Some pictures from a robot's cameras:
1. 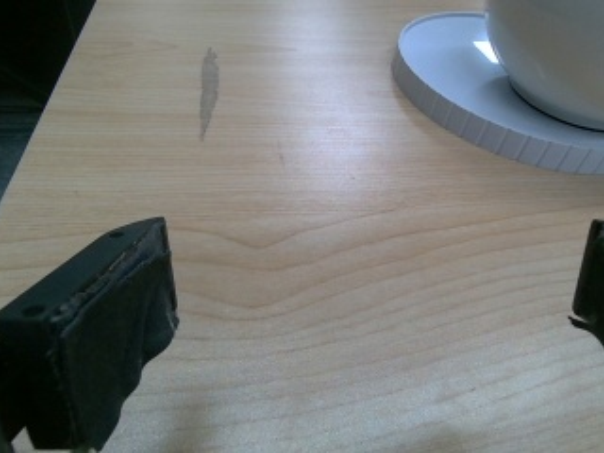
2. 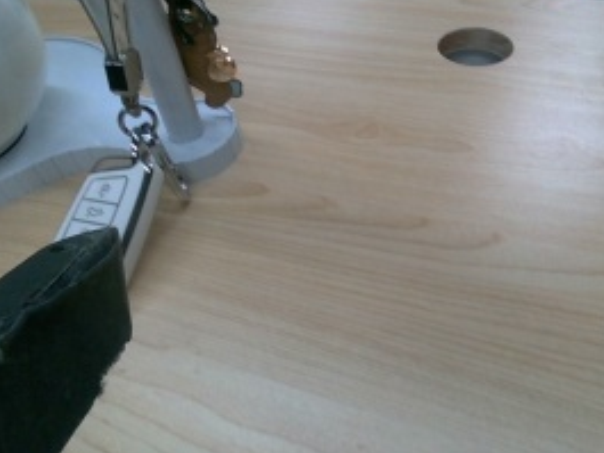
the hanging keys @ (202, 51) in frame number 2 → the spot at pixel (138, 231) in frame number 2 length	0.10 m.
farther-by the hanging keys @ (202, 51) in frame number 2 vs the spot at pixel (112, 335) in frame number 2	0.17 m.
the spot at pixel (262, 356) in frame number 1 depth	0.12 m.
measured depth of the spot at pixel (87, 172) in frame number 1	0.17 m.
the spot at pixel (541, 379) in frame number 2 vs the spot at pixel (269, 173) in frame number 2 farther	The spot at pixel (269, 173) in frame number 2.
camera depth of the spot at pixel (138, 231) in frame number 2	0.22 m.
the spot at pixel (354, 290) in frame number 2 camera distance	0.21 m.
